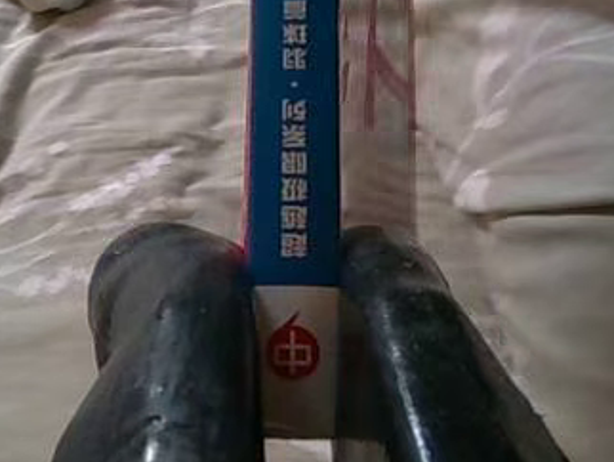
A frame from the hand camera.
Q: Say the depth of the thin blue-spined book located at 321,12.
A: About 9.5 centimetres.
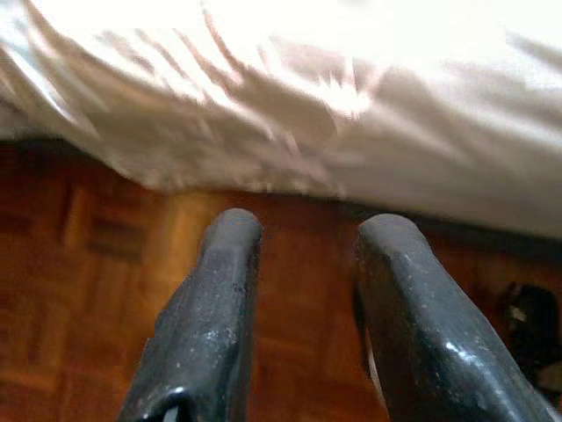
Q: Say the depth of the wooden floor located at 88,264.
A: About 84.3 centimetres.
